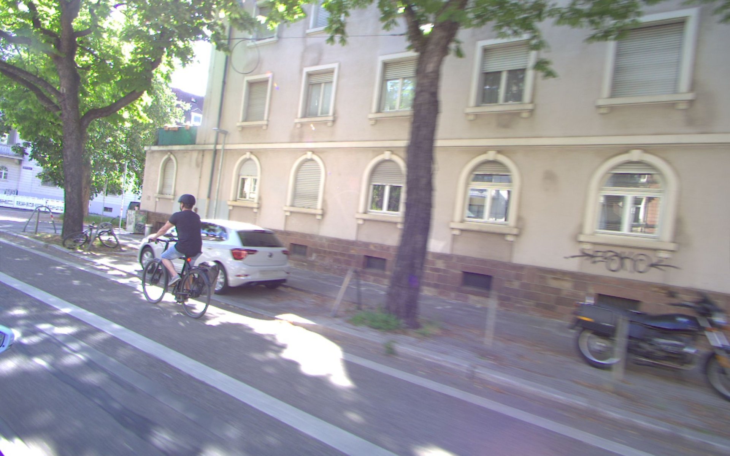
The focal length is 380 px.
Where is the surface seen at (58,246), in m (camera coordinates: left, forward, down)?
(9.18, 11.18, 0.25)

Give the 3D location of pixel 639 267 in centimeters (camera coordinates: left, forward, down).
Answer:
(-584, 802, 60)

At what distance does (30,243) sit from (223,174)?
6.43 meters

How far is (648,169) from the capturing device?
26.7 ft

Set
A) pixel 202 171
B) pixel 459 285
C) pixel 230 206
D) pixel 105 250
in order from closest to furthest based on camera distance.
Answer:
pixel 459 285, pixel 105 250, pixel 230 206, pixel 202 171

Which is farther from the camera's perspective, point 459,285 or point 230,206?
point 230,206

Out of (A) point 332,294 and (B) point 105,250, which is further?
(B) point 105,250

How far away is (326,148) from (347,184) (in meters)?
1.48

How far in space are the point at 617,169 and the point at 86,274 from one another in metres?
11.9

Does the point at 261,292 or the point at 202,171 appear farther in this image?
the point at 202,171

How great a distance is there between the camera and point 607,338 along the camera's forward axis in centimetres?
548

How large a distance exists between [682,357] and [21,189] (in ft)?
164

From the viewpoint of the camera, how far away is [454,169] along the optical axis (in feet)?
33.4

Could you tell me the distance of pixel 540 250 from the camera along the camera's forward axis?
9003 mm

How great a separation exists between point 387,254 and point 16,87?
15.9 metres

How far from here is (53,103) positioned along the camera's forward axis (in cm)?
1259

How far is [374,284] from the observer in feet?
36.8

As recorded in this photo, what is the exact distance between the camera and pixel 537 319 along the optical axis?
8.75 metres

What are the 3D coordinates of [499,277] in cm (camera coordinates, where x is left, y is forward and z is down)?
(-331, 940, 95)

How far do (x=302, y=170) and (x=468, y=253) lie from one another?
21.3 ft

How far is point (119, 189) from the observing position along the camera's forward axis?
87.6 ft

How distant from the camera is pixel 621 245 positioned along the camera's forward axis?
26.7 feet

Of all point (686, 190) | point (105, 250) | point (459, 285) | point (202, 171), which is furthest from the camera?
point (202, 171)
